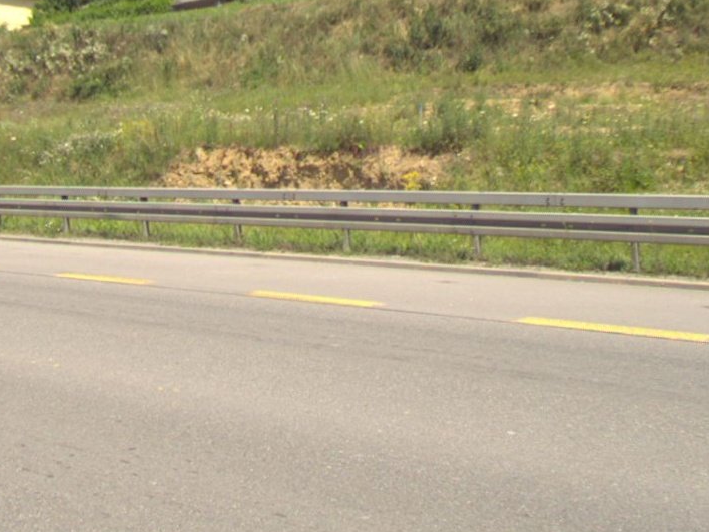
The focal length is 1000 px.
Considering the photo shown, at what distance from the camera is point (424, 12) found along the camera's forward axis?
41.1m

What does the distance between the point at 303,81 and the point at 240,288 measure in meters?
30.6

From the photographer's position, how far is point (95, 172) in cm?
2337

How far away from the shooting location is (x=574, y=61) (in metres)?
36.9

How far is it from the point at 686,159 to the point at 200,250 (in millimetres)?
7979

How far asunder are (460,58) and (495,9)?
10.4ft

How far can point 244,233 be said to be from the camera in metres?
18.1

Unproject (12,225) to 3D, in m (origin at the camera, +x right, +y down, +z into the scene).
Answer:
(-7.43, -0.78, 21.03)

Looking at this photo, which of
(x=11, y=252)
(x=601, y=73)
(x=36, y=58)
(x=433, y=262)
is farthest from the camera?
(x=36, y=58)

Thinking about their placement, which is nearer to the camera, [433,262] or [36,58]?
[433,262]

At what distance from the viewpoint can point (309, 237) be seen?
704 inches

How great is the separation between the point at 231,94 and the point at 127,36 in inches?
414

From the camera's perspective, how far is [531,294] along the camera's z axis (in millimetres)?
10813

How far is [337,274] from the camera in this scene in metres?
12.8

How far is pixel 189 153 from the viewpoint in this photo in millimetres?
23276

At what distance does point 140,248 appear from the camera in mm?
15587

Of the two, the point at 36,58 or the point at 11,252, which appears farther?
the point at 36,58

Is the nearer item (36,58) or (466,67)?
(466,67)

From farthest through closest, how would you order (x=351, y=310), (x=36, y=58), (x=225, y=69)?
1. (x=36, y=58)
2. (x=225, y=69)
3. (x=351, y=310)

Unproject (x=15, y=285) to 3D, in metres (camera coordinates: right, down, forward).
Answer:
(-4.00, 0.25, 11.49)

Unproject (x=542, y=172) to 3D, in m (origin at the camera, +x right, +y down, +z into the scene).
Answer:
(3.15, -1.59, 17.89)

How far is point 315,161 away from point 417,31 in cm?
2066

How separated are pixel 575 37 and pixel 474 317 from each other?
2999 cm
